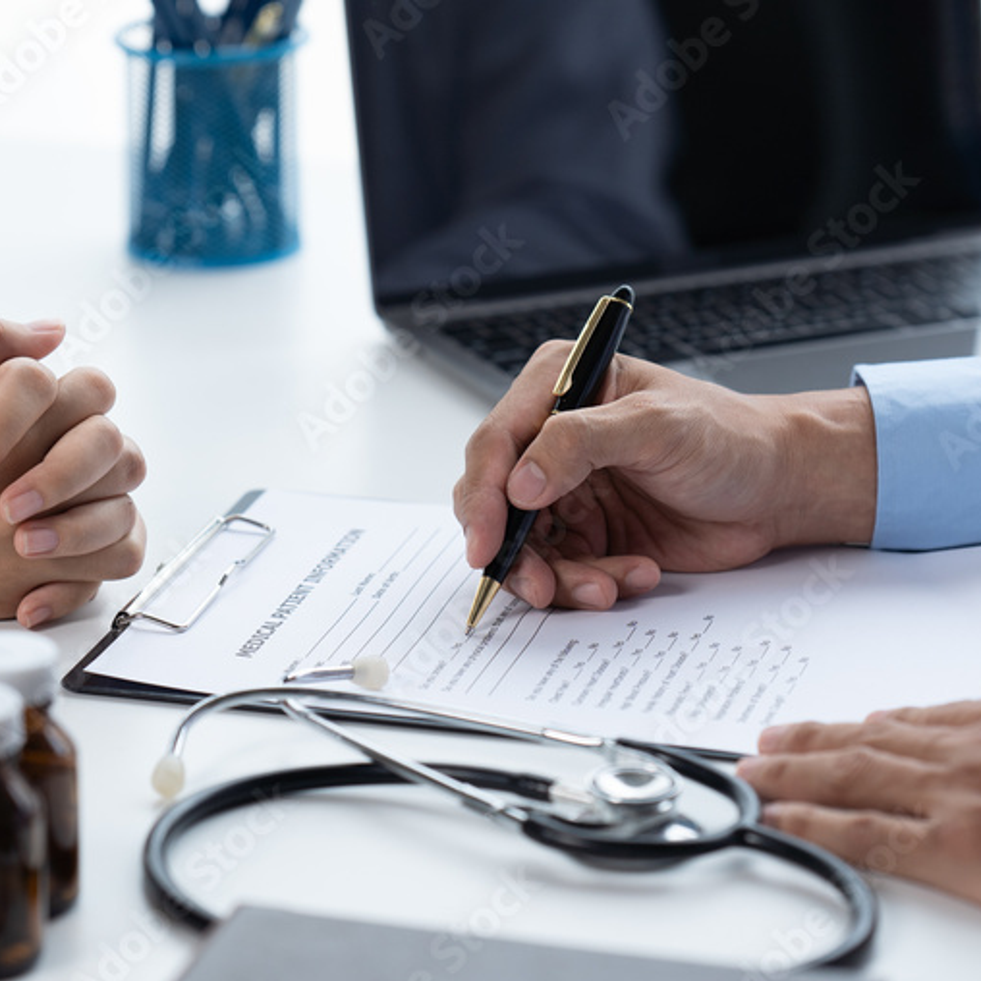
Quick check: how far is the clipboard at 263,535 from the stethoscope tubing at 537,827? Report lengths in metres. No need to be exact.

Approx. 0.25 metres.

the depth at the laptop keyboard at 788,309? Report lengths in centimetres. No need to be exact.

Approx. 130 centimetres.

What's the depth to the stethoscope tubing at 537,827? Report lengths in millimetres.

Approx. 851 millimetres.

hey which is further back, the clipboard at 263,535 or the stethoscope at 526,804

The clipboard.

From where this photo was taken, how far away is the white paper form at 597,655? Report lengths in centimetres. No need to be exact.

Approx. 97 centimetres.

